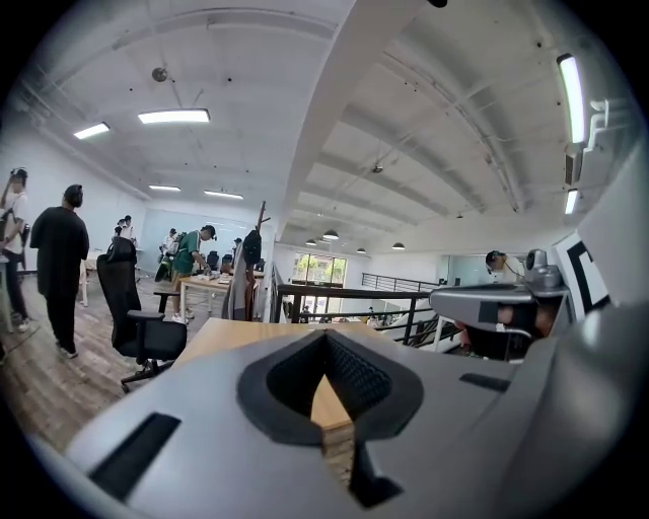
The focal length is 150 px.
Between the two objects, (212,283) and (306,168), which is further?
(212,283)

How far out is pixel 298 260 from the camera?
6.20 meters

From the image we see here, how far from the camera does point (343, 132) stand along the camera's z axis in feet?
7.90

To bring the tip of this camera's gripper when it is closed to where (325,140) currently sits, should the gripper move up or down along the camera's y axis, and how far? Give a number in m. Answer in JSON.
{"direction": "up", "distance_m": 0.941}

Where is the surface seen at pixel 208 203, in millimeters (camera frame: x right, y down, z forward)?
(-3863, -1767, 4272)

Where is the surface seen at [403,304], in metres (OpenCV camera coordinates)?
(3.094, 1.907, 5.382)

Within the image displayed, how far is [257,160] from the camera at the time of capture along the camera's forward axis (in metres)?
3.38

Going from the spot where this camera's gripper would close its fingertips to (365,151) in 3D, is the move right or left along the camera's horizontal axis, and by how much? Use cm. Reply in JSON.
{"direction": "right", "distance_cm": 90.9}

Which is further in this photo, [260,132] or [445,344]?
[260,132]

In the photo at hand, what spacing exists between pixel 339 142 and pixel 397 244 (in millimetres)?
4401

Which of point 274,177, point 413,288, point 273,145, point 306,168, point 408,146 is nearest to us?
point 306,168

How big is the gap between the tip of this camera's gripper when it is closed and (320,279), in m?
6.14

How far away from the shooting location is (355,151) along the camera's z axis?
2.94 m

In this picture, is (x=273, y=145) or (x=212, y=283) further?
(x=273, y=145)

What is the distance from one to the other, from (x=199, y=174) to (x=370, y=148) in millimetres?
5112

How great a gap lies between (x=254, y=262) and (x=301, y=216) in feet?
17.36

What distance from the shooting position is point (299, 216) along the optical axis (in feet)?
20.42

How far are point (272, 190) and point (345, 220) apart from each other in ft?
9.99

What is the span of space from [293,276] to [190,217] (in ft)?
14.39

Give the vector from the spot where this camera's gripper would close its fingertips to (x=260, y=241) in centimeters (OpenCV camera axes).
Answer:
(-53.0, -16.9, 109.2)

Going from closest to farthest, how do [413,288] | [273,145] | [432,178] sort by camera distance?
[273,145] < [432,178] < [413,288]

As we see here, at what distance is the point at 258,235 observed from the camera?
1196mm

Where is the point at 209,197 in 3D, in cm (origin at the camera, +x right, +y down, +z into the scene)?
(-381.2, -196.3, 422.7)

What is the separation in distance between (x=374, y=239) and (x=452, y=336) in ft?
17.91

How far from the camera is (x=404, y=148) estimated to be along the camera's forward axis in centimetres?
229.7

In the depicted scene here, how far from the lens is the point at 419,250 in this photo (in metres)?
5.79

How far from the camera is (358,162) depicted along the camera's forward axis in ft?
10.88
